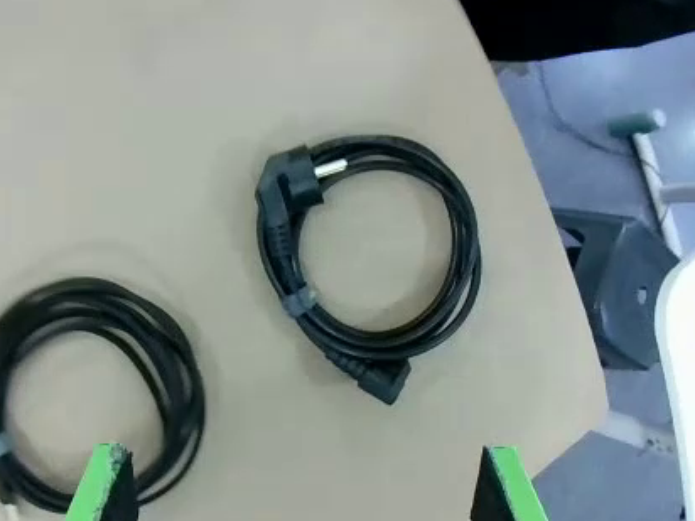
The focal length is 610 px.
Query: need distance point 601,66 to point 594,511
I need it in metres. Digits only.
Result: 1.34
Query: Please tell me whether point 540,78 or point 665,461 is farther from the camera.
Result: point 665,461
Query: Give me the depth of point 594,511. I need it in metres. Digits only.
Result: 1.69
Query: How far off is point 346,501 from whoever took this picture? I need it in metres. Digits only.
Result: 0.39
Query: Judging from the image, how far is point 4,61 from point 346,501? I need it in metres. Digits only.
Result: 0.36
